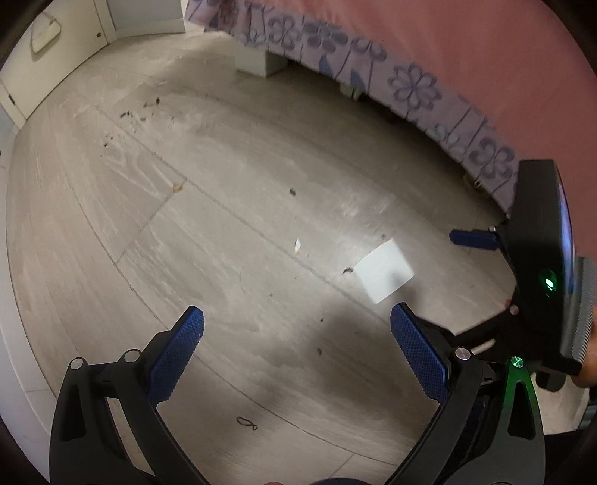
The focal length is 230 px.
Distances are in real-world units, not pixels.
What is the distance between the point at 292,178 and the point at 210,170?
5.74 inches

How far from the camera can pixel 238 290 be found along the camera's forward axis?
0.994 ft

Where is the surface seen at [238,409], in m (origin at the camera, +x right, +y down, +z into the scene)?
(-0.078, 0.226, 0.244)

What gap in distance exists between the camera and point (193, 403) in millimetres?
241

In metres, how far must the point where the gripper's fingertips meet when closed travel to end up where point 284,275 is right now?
0.183

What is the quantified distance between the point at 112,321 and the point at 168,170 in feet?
0.946

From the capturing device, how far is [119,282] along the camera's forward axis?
0.959ft

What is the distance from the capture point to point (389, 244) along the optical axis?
0.332 m

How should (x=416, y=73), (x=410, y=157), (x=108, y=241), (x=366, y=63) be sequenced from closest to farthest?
(x=416, y=73) → (x=366, y=63) → (x=108, y=241) → (x=410, y=157)

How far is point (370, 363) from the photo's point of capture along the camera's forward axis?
274 mm

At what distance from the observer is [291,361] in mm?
274

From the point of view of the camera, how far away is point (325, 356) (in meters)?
0.278

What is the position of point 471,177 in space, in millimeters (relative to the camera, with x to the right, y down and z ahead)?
(386, -148, 380)

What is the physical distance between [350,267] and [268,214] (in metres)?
0.144

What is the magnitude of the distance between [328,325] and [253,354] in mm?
109

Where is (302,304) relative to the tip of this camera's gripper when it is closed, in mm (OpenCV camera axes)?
(8, 47, 170)

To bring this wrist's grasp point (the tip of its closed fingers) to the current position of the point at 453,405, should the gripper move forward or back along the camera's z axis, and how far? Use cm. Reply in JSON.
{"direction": "back", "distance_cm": 8.6}

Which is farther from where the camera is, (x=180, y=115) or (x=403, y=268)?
(x=180, y=115)

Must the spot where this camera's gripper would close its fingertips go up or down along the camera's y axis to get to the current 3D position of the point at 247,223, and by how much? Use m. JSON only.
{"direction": "up", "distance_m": 0.065}

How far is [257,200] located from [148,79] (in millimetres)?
658

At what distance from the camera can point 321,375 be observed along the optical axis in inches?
10.58

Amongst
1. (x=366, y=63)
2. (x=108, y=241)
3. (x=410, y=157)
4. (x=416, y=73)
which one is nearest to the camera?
(x=416, y=73)

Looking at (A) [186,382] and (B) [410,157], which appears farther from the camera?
(B) [410,157]

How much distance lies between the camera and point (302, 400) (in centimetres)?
25.4

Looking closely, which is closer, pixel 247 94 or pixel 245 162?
pixel 245 162

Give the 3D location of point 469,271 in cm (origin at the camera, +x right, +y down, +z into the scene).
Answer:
(30.9, 4.8, 31.8)

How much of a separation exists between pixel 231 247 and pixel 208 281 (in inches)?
2.36
